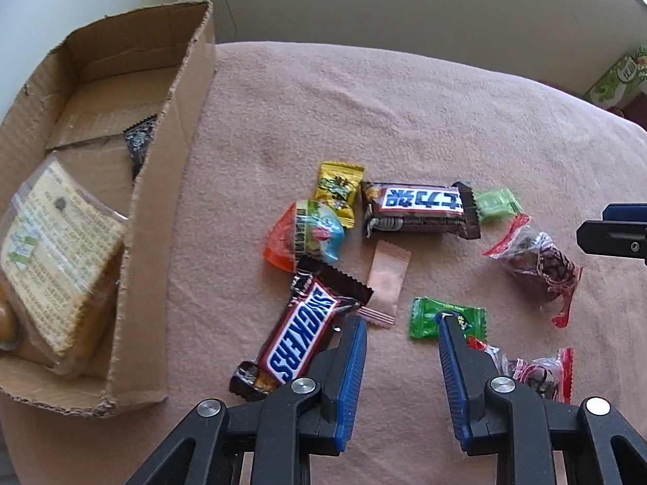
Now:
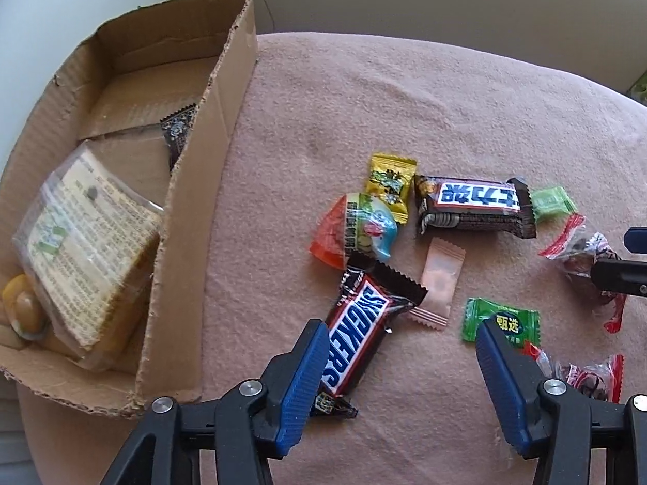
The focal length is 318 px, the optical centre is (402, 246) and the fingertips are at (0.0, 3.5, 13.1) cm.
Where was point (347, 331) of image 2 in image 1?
[298, 330]
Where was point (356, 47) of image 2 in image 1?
[311, 57]
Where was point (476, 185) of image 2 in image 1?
[420, 190]
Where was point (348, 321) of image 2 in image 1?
[299, 321]
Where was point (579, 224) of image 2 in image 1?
[523, 224]
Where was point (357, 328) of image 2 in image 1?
[307, 328]
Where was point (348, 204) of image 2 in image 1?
[297, 211]
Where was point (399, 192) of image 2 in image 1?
[346, 198]
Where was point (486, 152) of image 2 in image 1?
[432, 157]
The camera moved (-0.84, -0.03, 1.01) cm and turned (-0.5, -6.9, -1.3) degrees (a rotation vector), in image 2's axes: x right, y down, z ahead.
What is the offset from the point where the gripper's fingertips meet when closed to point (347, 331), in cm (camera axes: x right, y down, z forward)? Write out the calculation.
Match in image 1: (298, 330)
Lens distortion: too large to triangulate
Estimated depth ≈ 13.6 cm
Right of the camera = (x - centre x) * depth / focal length = (347 - 402) * 13.6 / 318 = -2.4 cm
Down from the camera = (y - centre y) * depth / focal length = (331 - 246) * 13.6 / 318 = 3.6 cm
Offset = (right, down, depth) - fingertips = (-2.4, 3.6, 13.6) - (0.0, 3.5, 13.1) = (-2.4, 0.1, 0.5) cm
Between the fingers? maybe
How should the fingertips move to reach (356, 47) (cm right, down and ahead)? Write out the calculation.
Match in image 1: (311, 57)
Lens distortion: too large to triangulate
Estimated depth ≈ 22.5 cm
Right of the camera ≈ -3.8 cm
Down from the camera ≈ -16.6 cm
Offset = (right, down, depth) - fingertips = (-3.8, -16.6, 22.5) - (0.0, 3.5, 13.1) = (-3.8, -20.1, 9.4) cm
Between the fingers? no
